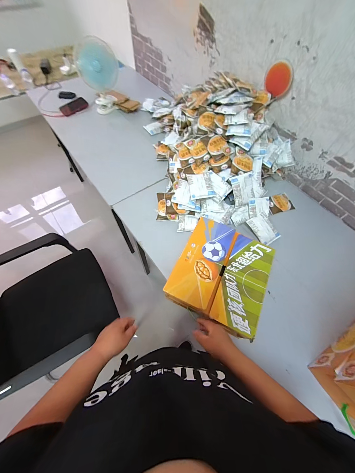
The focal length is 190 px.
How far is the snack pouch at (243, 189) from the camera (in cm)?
78.7
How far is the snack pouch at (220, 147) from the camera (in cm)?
79.6
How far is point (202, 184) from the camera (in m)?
0.76
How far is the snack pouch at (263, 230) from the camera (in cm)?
78.4
